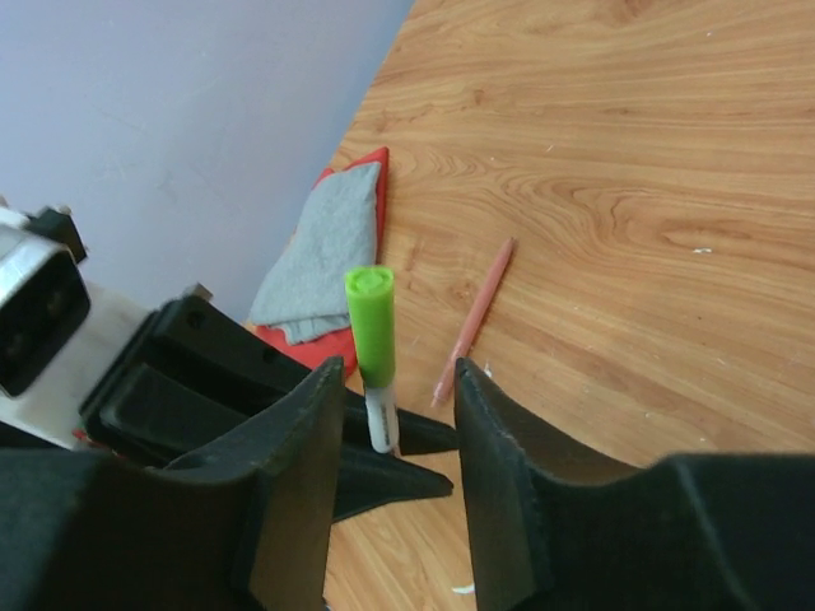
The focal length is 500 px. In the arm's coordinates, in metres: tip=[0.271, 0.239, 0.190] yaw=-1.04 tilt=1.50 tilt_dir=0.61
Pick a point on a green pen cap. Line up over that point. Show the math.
Green pen cap: pixel (369, 285)
Spot straight below the gripper: (382, 367)
Error right in the image: about 0.026 m, after correcting for the viewing angle (in raw pixels, the point is left of the landing spot)
Error up in the image: about 0.002 m
Image right, in the arm's axes = (cos(yaw), sin(yaw)) = (cos(-1.04), sin(-1.04)) = (0.506, -0.862)
Image up, in the arm's axes = (-sin(yaw), cos(yaw)) = (0.862, 0.506)
Move = error right * image right + error up * image up = 0.026 * (0.506, -0.862) + 0.002 * (0.862, 0.506) = (0.015, -0.021) m
New position = tip + move = (0.271, 0.239) + (0.015, -0.021) = (0.286, 0.218) m
Distance to move = sqrt(0.015^2 + (-0.021)^2) = 0.026 m
Lined up to begin with (within 0.02 m)? 0.026 >= 0.02, so no
